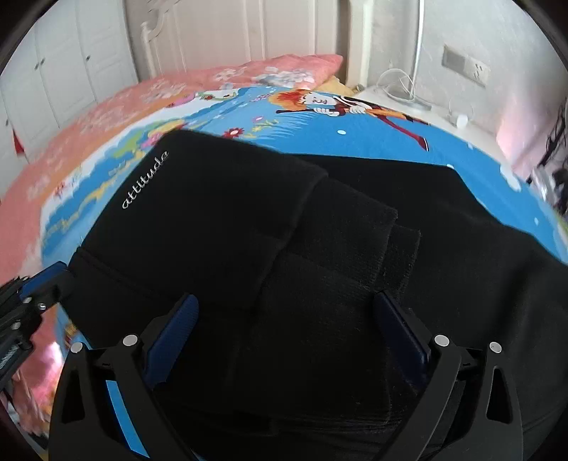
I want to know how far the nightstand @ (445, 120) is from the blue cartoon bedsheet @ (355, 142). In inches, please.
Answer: 19 inches
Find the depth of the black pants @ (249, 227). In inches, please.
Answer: 5 inches
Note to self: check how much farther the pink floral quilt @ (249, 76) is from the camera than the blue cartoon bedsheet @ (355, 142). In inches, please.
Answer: 10 inches
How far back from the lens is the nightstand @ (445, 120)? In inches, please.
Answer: 18 inches
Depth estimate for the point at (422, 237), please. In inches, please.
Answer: 6 inches
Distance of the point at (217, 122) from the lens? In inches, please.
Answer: 14 inches
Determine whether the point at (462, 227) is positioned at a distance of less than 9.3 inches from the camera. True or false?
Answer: True
